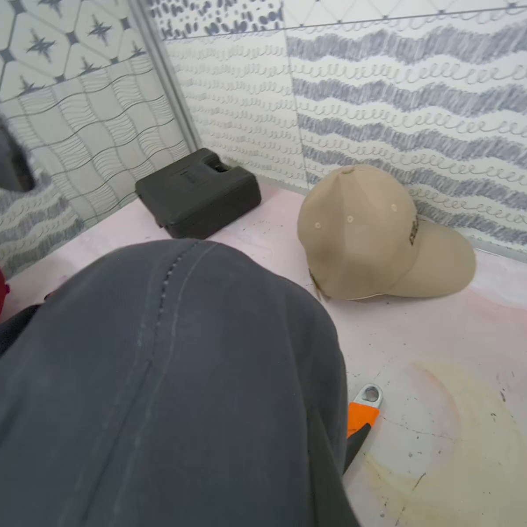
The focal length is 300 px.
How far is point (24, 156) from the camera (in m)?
0.09
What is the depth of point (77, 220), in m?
0.68
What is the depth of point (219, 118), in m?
0.71
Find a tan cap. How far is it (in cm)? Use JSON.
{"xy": [373, 251], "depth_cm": 36.1}
